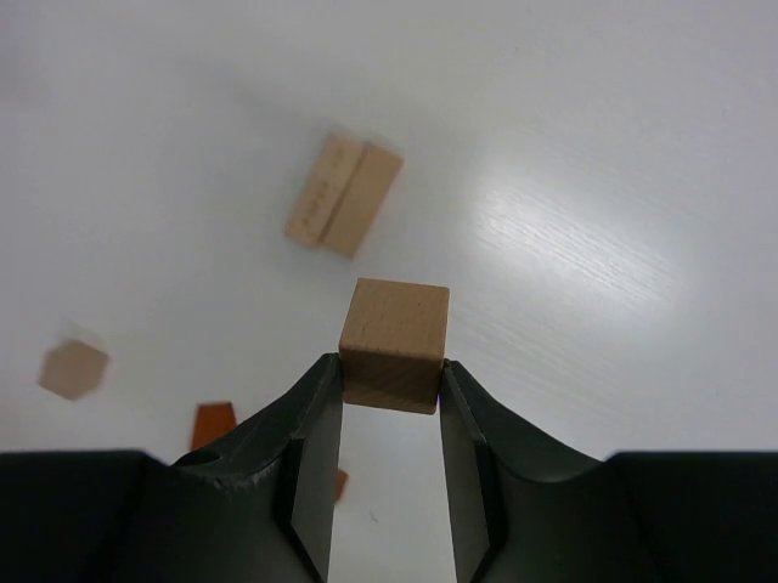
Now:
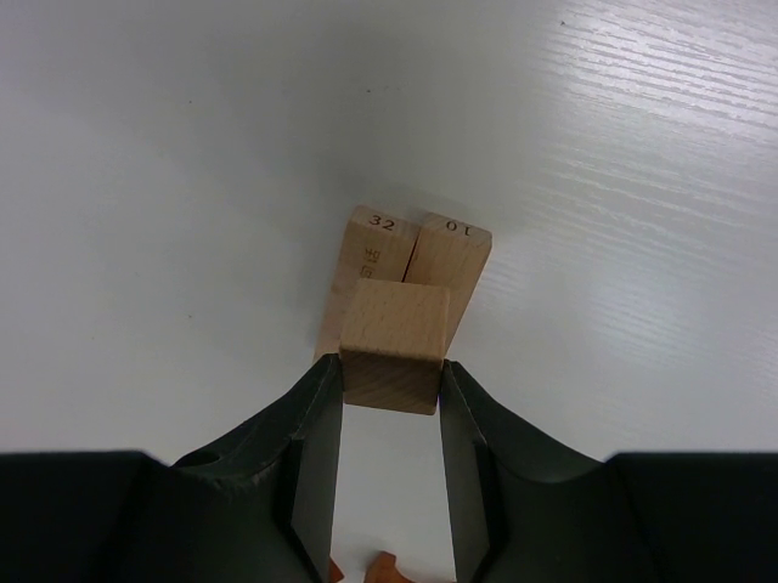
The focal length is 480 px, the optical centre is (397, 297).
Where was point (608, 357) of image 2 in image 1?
[461, 250]
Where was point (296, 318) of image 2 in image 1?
[278, 204]
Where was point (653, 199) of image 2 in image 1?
[485, 153]
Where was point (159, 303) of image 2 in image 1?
[188, 183]
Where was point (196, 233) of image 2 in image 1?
[233, 137]
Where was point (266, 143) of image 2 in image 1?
[294, 91]
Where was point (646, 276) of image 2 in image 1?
[482, 197]
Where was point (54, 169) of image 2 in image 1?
[158, 84]
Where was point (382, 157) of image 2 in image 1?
[355, 109]
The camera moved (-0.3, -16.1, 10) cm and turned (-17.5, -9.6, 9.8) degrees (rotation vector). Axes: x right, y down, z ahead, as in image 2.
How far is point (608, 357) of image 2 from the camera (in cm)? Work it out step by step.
Match in image 1: (461, 250)
Lens distortion: small
With the camera's turn undone = (461, 250) rotated by (17.5, 9.6, -9.8) degrees = (531, 68)
Disparity in y = 68 - 357 = -289 px
Pixels from centre = 68 - 297 = -229 px
Depth = (focal length × move down - pixels from centre × move ahead) / disparity = (480 × (-16.1) - (-229) × 10) / (-289) = (-7728 - (-2290)) / (-289) = -5438 / (-289) = 18.8 cm
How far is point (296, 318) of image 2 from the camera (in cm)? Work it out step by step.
Match in image 1: (278, 204)
Lens distortion: small
With the camera's turn undone = (278, 204) rotated by (17.5, 9.6, -9.8) degrees = (325, 61)
Disparity in y = 61 - 318 = -257 px
Pixels from centre = 61 - 297 = -236 px
Depth = (focal length × move down - pixels from centre × move ahead) / disparity = (480 × (-16.1) - (-236) × 10) / (-257) = (-7728 - (-2360)) / (-257) = -5368 / (-257) = 20.9 cm
